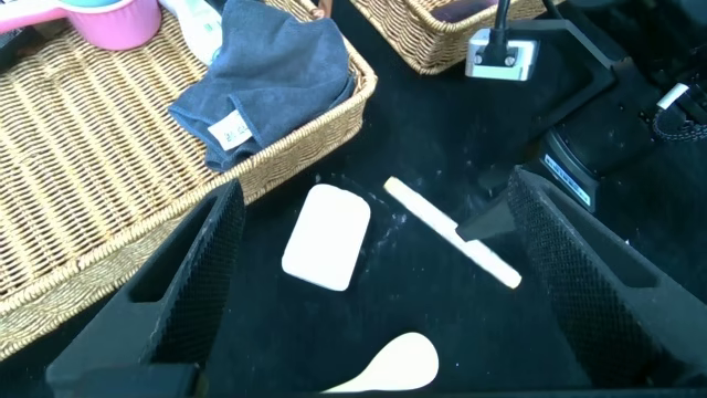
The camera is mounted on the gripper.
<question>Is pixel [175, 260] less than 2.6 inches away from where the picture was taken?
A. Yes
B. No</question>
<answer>B. No</answer>
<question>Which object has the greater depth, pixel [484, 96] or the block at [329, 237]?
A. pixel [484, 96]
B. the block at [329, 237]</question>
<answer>A. pixel [484, 96]</answer>
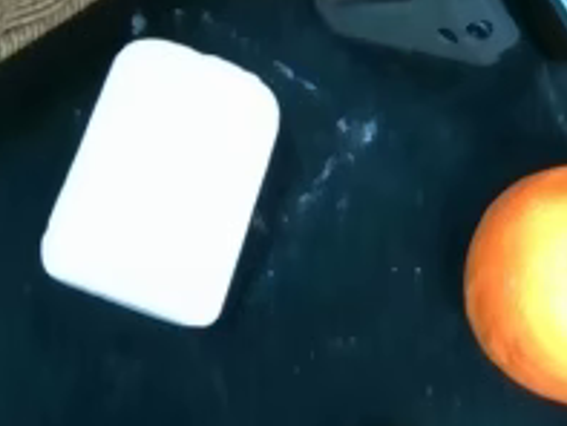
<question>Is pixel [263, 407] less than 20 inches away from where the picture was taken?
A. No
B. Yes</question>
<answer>B. Yes</answer>
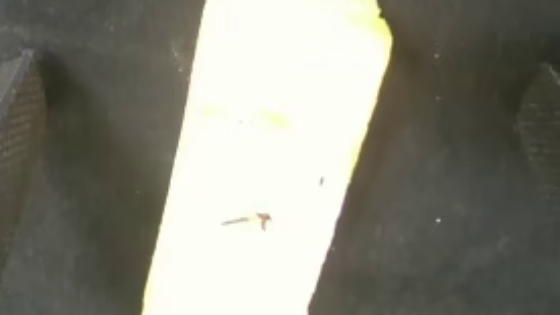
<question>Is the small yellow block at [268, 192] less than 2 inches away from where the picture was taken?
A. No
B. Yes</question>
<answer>A. No</answer>
